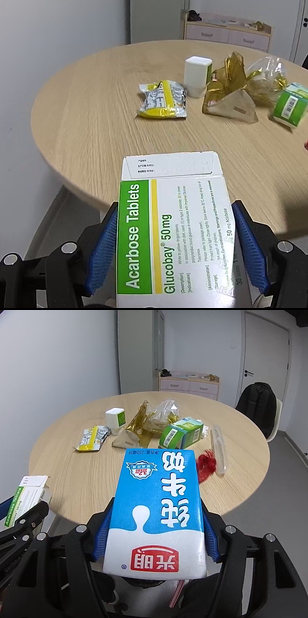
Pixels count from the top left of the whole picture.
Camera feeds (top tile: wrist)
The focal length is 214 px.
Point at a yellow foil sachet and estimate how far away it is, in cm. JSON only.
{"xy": [163, 100], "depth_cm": 31.7}
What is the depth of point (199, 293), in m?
0.078
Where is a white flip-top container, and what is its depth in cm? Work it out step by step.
Location: (196, 75)
Opposite edges: (183, 75), (208, 78)
Span in pixels = √((208 − 183)² + (78 − 75)²) = 25 px
Actual span ≈ 4.2 cm
Depth = focal length × actual span ÷ span in pixels = 214 × 4.2 ÷ 25 = 36.0 cm
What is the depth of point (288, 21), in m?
1.784
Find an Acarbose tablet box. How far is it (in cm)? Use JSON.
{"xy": [178, 250], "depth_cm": 9.2}
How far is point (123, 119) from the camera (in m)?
0.306
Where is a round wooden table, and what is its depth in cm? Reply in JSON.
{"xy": [95, 122], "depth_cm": 30.0}
